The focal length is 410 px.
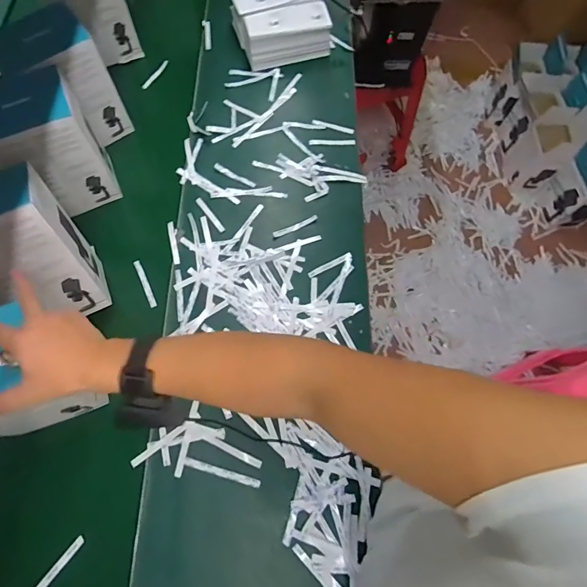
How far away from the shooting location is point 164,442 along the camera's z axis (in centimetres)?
63.6

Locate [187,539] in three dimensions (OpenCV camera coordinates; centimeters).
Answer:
(-15.3, 34.6, 60.7)

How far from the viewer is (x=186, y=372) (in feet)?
1.293

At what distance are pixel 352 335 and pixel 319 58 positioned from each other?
24.45 inches

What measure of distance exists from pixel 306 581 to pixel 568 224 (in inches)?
58.06

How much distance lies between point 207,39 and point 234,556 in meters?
1.002

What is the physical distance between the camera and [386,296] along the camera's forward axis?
4.880 ft

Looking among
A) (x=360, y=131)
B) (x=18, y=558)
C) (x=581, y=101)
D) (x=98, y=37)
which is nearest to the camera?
(x=18, y=558)

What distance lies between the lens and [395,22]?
1.026 metres

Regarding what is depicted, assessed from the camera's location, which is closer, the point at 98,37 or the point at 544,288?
the point at 98,37

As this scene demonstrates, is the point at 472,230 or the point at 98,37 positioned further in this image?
the point at 472,230

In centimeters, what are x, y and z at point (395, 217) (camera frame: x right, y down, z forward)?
(37.5, -29.1, 157.4)

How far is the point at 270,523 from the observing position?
0.617 metres

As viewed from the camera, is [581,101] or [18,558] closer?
[18,558]

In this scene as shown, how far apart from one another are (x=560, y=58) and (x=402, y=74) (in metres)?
0.716

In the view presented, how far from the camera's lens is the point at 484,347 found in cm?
145.0

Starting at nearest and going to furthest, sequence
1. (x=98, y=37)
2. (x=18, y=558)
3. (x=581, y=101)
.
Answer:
(x=18, y=558), (x=98, y=37), (x=581, y=101)

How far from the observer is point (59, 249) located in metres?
0.548

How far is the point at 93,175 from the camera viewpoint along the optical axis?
682mm

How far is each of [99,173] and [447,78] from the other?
1.617 m

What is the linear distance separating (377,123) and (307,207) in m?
1.030

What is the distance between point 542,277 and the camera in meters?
1.516

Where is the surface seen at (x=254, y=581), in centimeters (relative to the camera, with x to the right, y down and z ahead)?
(-5.6, 38.7, 59.7)
